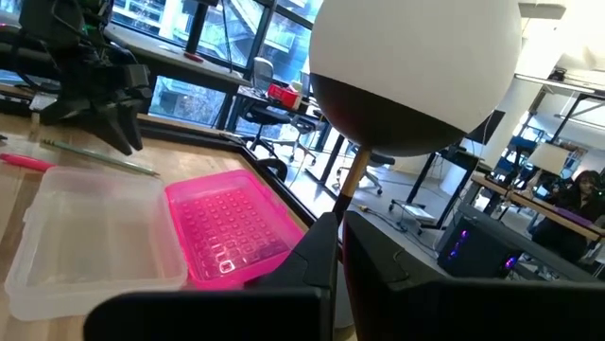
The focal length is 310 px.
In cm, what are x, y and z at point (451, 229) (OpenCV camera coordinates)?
(140.3, 57.5, 300.3)

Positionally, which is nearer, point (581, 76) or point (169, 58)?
point (169, 58)

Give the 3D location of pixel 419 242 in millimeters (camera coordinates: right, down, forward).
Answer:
(1164, 755, 3221)

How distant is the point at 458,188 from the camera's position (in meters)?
3.361

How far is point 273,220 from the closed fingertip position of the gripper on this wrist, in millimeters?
324

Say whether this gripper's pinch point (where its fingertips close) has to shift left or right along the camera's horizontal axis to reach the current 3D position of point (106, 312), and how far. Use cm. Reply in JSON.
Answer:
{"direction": "left", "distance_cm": 3.4}

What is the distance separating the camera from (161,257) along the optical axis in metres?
0.347

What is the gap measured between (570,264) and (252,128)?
131.77 inches

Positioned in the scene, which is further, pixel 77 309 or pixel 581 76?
pixel 581 76

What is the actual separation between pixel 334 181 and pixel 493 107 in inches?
147.38

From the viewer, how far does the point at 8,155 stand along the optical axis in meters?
0.412

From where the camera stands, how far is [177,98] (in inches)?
124.23

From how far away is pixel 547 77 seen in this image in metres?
4.212

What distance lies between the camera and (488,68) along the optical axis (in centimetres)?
24.5

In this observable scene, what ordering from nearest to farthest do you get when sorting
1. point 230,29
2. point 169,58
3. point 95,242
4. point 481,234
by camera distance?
point 95,242 → point 169,58 → point 481,234 → point 230,29

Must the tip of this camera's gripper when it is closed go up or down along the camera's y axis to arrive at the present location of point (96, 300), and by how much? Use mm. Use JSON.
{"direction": "down", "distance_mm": 88}

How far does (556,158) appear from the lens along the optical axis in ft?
7.947

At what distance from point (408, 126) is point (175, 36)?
142.86 inches

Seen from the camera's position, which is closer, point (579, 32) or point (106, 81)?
point (106, 81)

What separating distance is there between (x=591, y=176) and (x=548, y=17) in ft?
8.694

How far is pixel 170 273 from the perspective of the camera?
0.318m

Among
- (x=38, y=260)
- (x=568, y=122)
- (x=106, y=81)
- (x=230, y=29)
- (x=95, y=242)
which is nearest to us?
(x=38, y=260)

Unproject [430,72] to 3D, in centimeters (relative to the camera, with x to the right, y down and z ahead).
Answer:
(9.6, -7.8, 24.1)

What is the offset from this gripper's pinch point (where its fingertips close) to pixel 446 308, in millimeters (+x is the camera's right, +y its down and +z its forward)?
(6, -2, -73)

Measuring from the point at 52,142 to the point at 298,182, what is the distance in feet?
10.143

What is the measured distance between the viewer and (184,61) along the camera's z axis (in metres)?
1.034

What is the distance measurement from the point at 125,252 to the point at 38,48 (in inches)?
28.06
